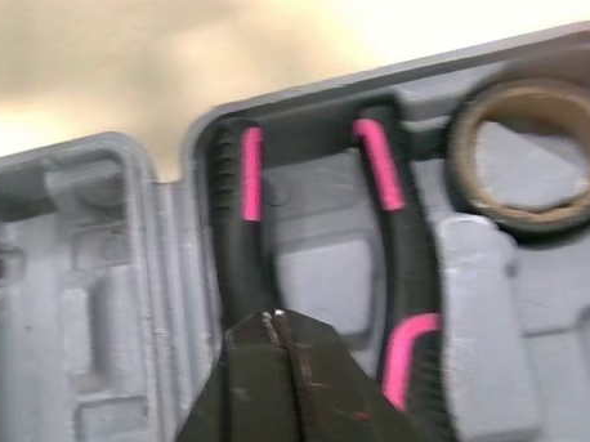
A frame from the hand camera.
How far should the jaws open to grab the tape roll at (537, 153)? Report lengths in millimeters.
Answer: Roughly 27 mm.
